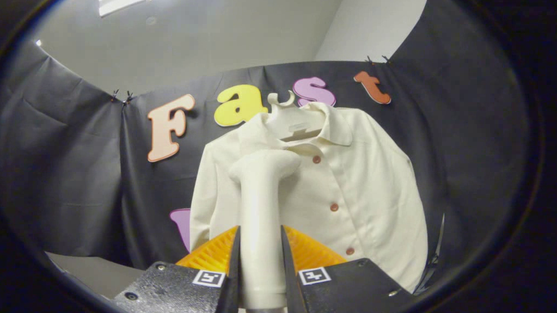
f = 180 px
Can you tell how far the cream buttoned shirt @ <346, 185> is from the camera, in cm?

30.1

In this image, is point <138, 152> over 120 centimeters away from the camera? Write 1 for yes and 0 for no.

0

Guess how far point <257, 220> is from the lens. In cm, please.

12.7

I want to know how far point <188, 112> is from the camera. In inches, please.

29.1

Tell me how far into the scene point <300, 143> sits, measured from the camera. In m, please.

0.315

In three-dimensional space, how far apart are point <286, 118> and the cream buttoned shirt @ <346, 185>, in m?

0.201

